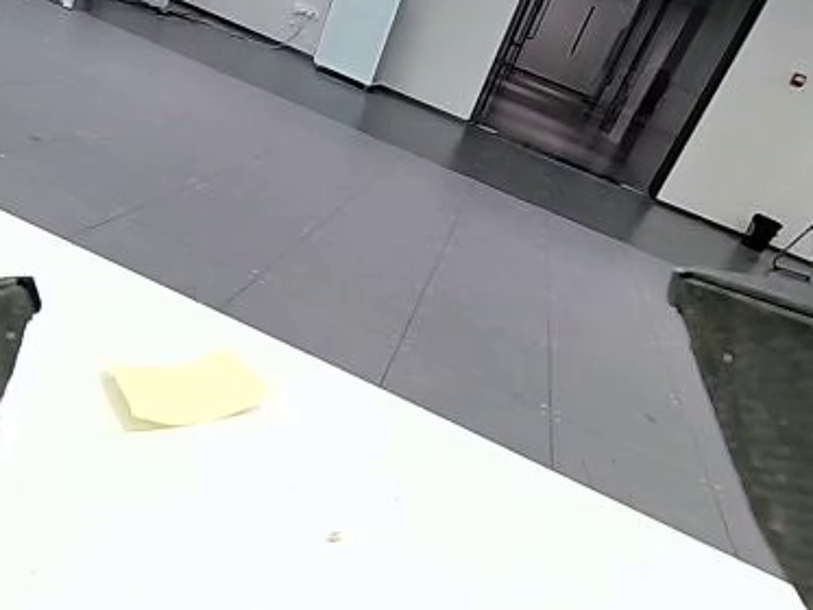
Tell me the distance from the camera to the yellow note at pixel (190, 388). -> 381 mm, roughly.
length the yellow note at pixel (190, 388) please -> close to 88 mm
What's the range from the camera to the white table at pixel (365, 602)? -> It's roughly 297 mm from the lens.
